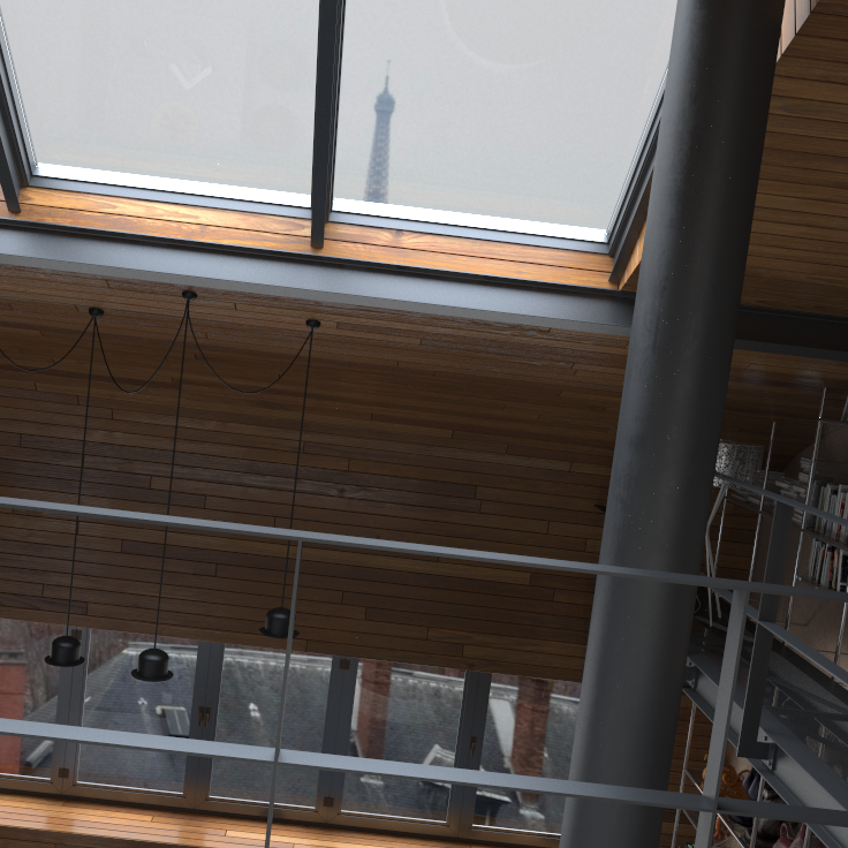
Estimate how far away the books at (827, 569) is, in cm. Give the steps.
Edges: (830, 547), (826, 587)
True span ≈ 19.8 cm
Span in the image = √((830 - 826)² + (587 - 547)²) = 40 px
Focal length ≈ 1020 px
Distance = focal length · true span / span in the image = 1020 · 19.8 / 40 = 504.9 cm
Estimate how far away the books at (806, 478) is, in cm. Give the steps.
Edges: (797, 478), (838, 478)
True span ≈ 21.6 cm
Span in the image = 838 - 797 = 41 px
Distance = focal length · true span / span in the image = 1020 · 21.6 / 41 = 537.4 cm
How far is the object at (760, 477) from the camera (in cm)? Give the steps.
Edges: (737, 477), (782, 478)
True span ≈ 27.5 cm
Span in the image = √((782 - 737)² + (478 - 477)²) = 45 px
Distance = focal length · true span / span in the image = 1020 · 27.5 / 45 = 623.3 cm
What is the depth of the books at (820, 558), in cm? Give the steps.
Edges: (817, 539), (815, 582)
True span ≈ 22.2 cm
Span in the image = √((817 - 815)² + (582 - 539)²) = 43 px
Distance = focal length · true span / span in the image = 1020 · 22.2 / 43 = 526.6 cm
